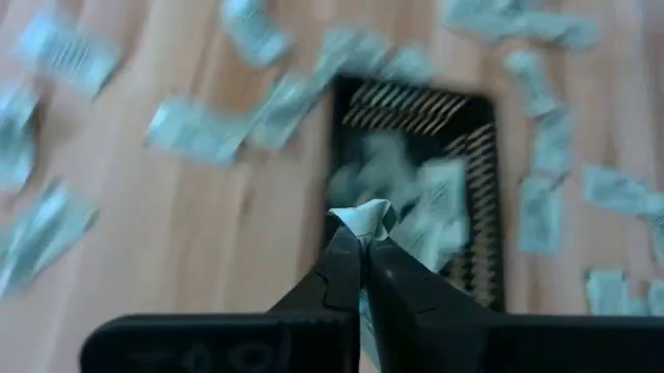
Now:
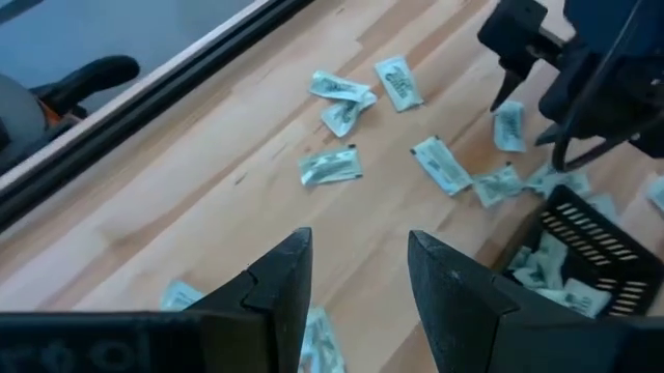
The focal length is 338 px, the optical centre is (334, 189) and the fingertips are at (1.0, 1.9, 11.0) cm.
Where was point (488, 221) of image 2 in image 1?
[296, 163]
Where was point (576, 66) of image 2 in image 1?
out of view
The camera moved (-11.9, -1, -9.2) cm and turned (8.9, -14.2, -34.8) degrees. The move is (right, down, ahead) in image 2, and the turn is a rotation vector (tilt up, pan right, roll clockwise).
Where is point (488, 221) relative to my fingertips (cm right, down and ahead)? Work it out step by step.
In image 1: (296, 163)
Lens distortion: small
Without the rotation = (296, 163) rotated by (-8.9, 14.2, 34.8) degrees = (381, 221)
Disparity in x = 381 - 488 = -107 px
Pixels from centre = 381 - 334 = 47 px
Depth = (focal length * move right - pixels from centre * move ahead) / disparity = (338 * (-11.9) - 47 * (-9.2)) / (-107) = (-4022.2 - (-432.4)) / (-107) = -3589.8 / (-107) = 33.5 cm
Right of the camera = (x - centre x) * depth / focal length = (488 - 334) * 33.5 / 338 = 15.3 cm
Down from the camera = (y - centre y) * depth / focal length = (221 - 189) * 33.5 / 338 = 3.2 cm
From the fingertips = (right, down, depth) - fingertips = (15.3, 3.2, 33.5) - (1.0, 1.9, 11.0) = (14.3, 1.3, 22.5) cm
If I closed now, would that point be between the fingertips? no
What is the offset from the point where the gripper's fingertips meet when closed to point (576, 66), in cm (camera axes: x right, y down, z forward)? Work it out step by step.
In image 1: out of view, so can't triangulate
Depth by eye: about 24.9 cm
Right of the camera: about 18.1 cm
Down from the camera: about -9.2 cm
From the fingertips = (right, down, depth) - fingertips = (18.1, -9.2, 24.9) - (1.0, 1.9, 11.0) = (17.1, -11.1, 13.9) cm
If I closed now, would that point be between the fingertips? no
